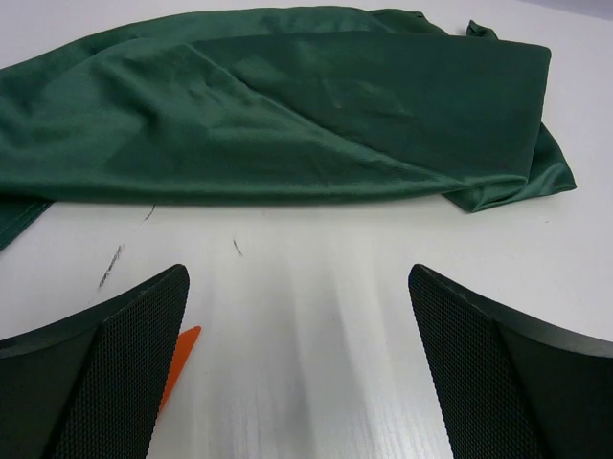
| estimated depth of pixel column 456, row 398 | 112 millimetres |
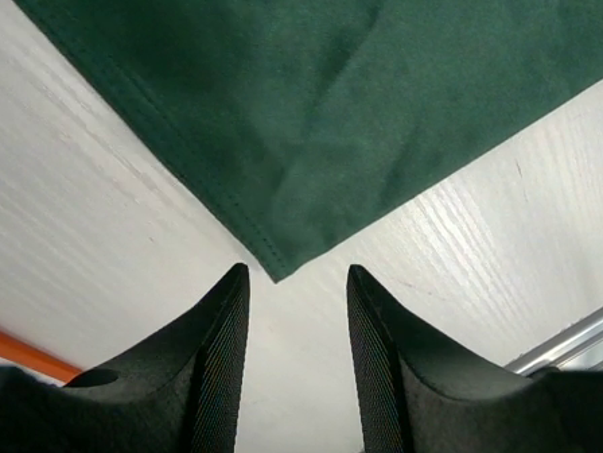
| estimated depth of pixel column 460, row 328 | 259 millimetres |
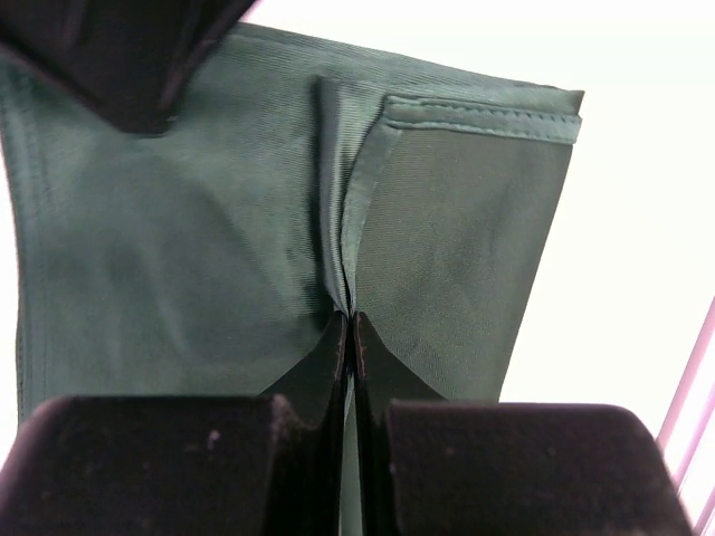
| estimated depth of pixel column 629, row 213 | 164 millimetres |
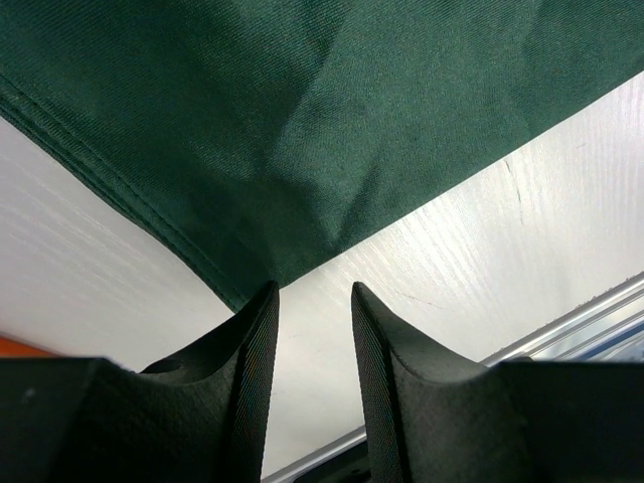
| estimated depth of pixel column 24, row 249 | 125 millimetres |
